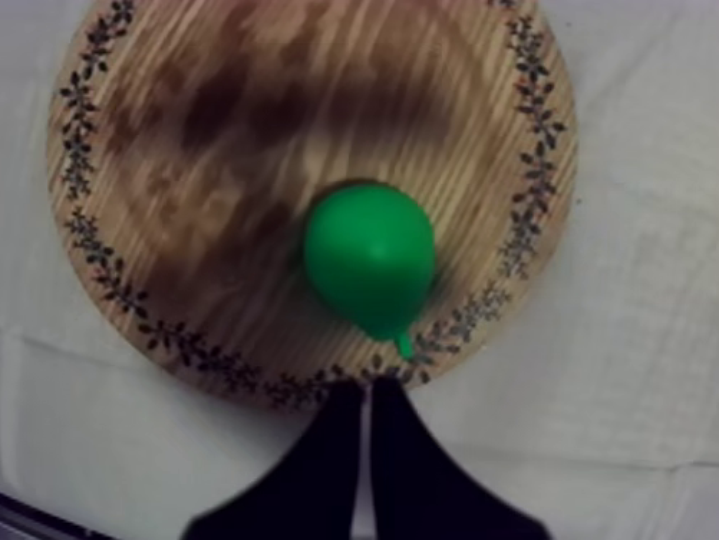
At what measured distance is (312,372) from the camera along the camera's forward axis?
11.93 inches

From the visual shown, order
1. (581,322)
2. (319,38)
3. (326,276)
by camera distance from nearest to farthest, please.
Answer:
(326,276)
(319,38)
(581,322)

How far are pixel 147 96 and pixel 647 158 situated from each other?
11.66 inches

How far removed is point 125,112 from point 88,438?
20.4cm

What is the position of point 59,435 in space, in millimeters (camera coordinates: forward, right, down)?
(320, -200, 109)

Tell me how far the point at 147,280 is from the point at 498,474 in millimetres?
240

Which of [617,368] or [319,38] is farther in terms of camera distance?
[617,368]

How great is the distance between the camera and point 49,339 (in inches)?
12.24

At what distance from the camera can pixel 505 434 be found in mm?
319

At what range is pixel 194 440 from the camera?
31.9 centimetres

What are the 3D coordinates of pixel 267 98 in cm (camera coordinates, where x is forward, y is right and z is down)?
(29.2, -5.1, -9.3)

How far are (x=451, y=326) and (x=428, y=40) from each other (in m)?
0.158

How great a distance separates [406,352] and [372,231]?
0.081 meters

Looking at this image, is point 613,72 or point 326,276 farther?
point 613,72

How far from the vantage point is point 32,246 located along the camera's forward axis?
0.996 ft

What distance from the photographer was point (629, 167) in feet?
0.989

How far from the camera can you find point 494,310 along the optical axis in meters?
0.296

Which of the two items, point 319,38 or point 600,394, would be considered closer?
point 319,38

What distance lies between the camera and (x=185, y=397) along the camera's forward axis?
12.44 inches

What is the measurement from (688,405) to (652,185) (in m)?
0.151

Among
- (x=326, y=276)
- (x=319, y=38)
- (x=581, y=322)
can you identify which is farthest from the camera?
(x=581, y=322)

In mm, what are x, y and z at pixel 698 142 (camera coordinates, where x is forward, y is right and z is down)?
(300, 213, -81)

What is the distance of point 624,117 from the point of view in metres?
0.298
